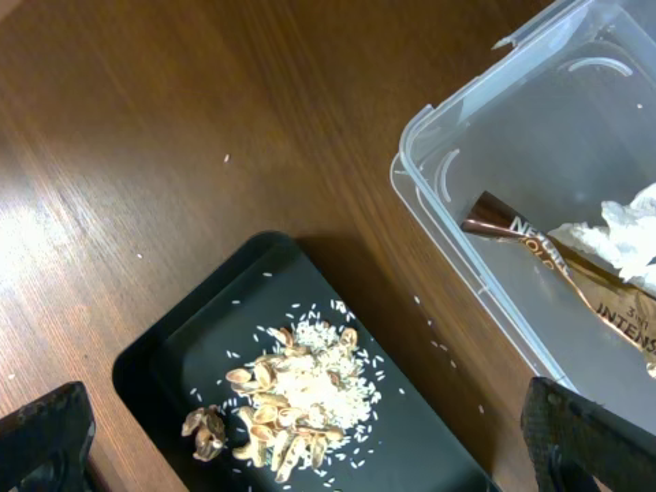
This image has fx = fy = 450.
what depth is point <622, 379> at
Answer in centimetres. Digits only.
31.4
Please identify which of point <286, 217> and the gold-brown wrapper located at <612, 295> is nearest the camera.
gold-brown wrapper located at <612, 295>
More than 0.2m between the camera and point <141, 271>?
yep
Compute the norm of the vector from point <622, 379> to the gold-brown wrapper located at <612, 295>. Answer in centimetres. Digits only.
7.1
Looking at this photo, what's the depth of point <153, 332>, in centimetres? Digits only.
34.3
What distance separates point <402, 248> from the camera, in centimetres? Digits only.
33.6
